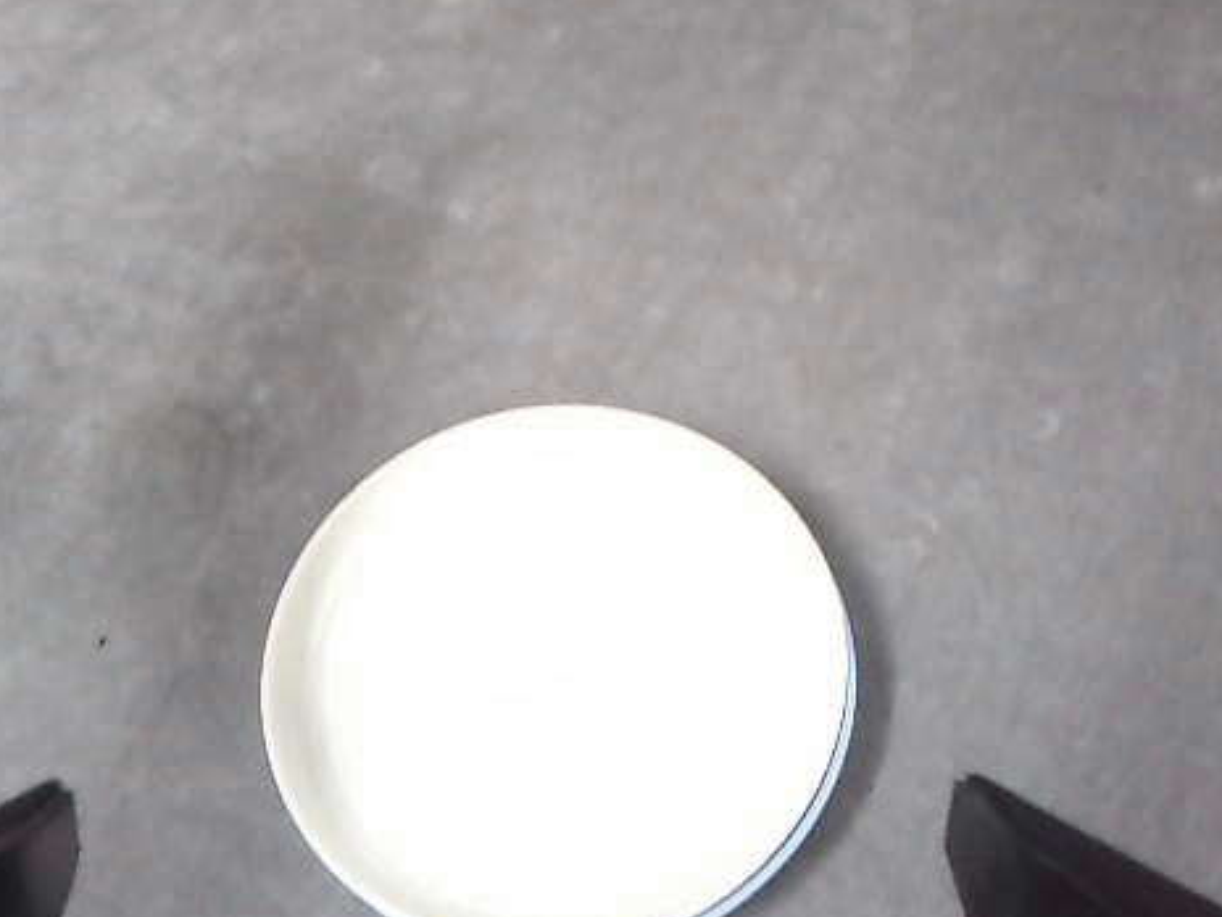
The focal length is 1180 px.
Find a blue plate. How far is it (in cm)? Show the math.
Pixel: (836, 744)
Edge pixels: (262, 687), (857, 687)
Span in the image = 857 - 262 = 595 px
True span ≈ 21.1 cm
Depth = focal length · true span / span in the image = 1180 · 21.1 / 595 = 41.8 cm
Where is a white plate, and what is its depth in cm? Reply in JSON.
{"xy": [557, 683], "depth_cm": 43.3}
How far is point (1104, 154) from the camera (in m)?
0.512
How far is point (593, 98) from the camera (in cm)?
60.9
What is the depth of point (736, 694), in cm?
41.7
